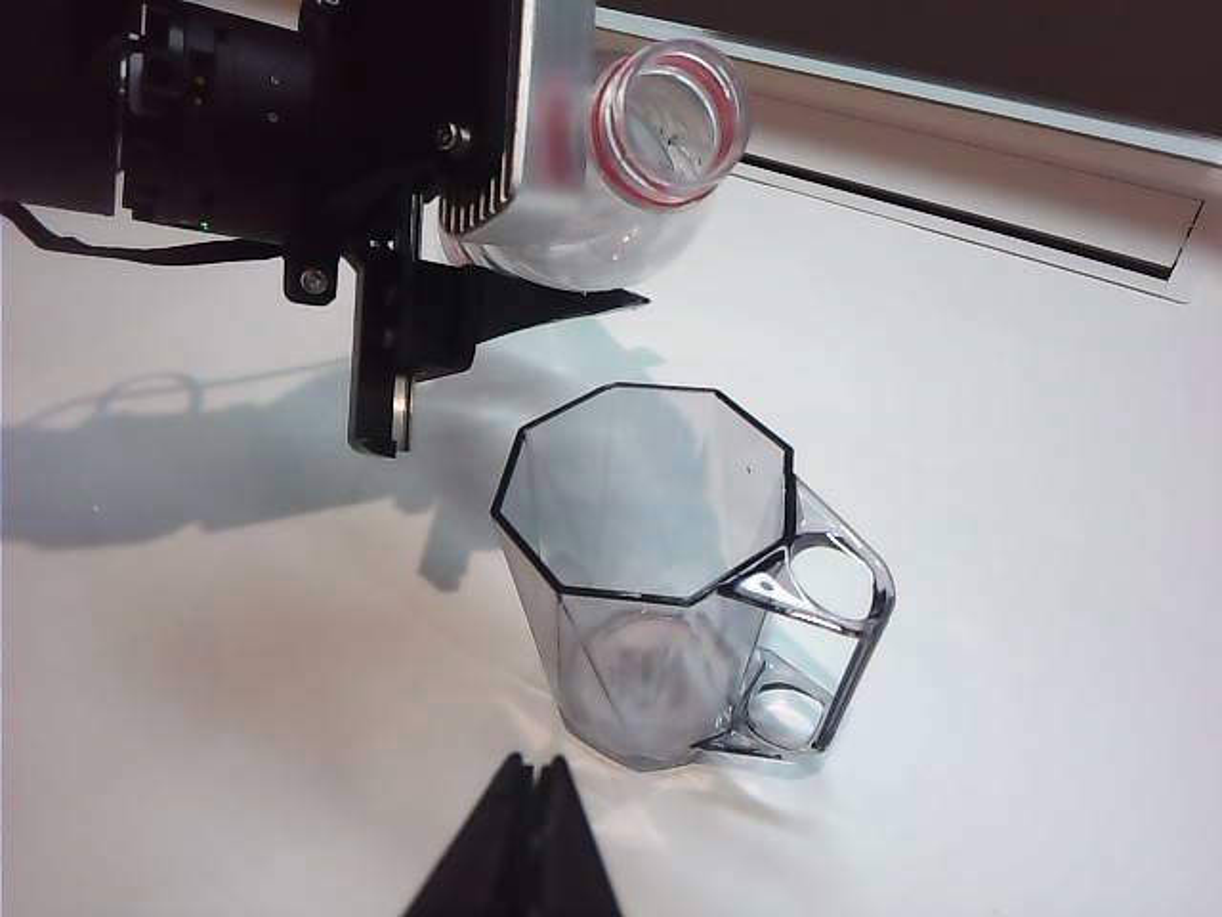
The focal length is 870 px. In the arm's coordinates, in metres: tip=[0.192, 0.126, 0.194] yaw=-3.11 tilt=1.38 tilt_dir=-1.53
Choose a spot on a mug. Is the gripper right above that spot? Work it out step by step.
Mug: at (650, 556)
Going straight down, the gripper lands: below the image
Offset right in the image ~ 0.014 m
Offset up in the image ~ 0.148 m
Image right, in the arm's axes = (cos(yaw), sin(yaw)) = (cos(-3.11), sin(-3.11)) = (-1.000, -0.032)
Image up, in the arm's axes = (-sin(yaw), cos(yaw)) = (0.032, -1.000)
Move = offset right * image right + offset up * image up = 0.014 * (-1.000, -0.032) + 0.148 * (0.032, -1.000) = (-0.009, -0.148) m
Goal = tip + move = (0.192, 0.126) + (-0.009, -0.148) = (0.183, -0.022) m
Distance to move = sqrt((-0.009)**2 + (-0.148)**2) = 0.148 m
Lined up (within 0.02 m)? 0.148 >= 0.02, so no
